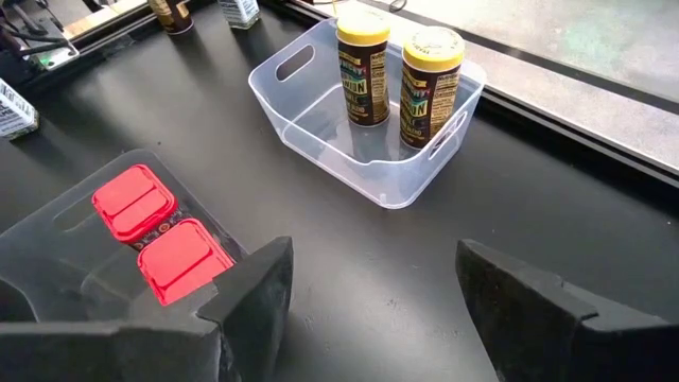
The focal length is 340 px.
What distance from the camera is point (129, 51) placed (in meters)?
0.57

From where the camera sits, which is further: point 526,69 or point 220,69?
point 526,69

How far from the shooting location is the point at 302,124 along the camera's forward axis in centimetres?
41.1

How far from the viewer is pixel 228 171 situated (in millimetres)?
388

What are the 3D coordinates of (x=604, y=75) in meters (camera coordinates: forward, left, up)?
(1.531, -1.177, 0.525)

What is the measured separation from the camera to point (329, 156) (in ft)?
1.07

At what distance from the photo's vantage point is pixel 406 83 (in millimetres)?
307

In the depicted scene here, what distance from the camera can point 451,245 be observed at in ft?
0.99

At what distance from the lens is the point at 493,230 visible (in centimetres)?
30.6

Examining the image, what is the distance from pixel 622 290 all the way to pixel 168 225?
353 mm

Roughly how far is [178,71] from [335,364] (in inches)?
18.54

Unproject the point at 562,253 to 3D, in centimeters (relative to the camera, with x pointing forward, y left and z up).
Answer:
(28.7, -18.5, -5.1)

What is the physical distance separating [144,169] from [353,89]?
20.6 centimetres

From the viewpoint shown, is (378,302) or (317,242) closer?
(378,302)

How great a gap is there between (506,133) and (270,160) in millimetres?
261

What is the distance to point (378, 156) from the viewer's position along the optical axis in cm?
36.6

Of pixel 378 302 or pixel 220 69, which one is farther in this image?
pixel 220 69

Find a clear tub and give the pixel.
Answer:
(318,117)
